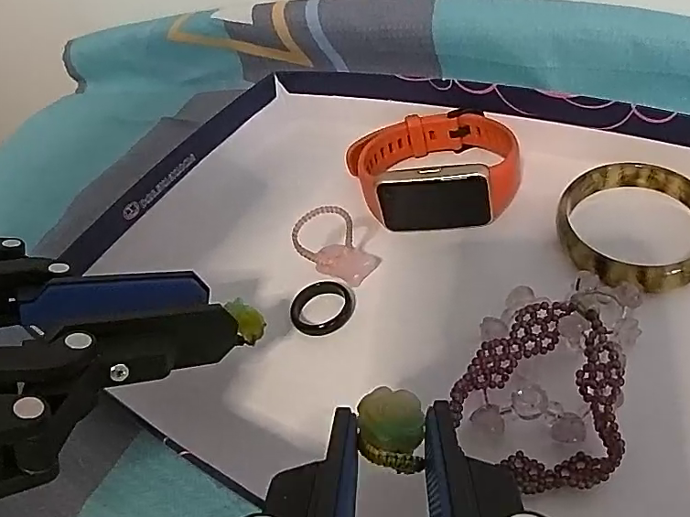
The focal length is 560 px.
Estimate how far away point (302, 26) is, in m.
0.33
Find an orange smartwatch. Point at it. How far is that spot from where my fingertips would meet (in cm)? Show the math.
Where the fingertips would meet: pixel (391, 440), depth ≈ 12.9 cm
Orange smartwatch: pixel (425, 197), depth ≈ 20.3 cm
Forward = object depth − fingertip depth = 20.3 − 12.9 = 7.4 cm
Right of the fingertips ≈ 1.3 cm
Down from the fingertips ≈ -6.9 cm
Total distance = √(forward² + right² + down²) = √(7.4² + 1.3² + (-6.9)²) = 10.2 cm
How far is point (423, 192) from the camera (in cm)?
20.1
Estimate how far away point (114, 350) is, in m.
0.13
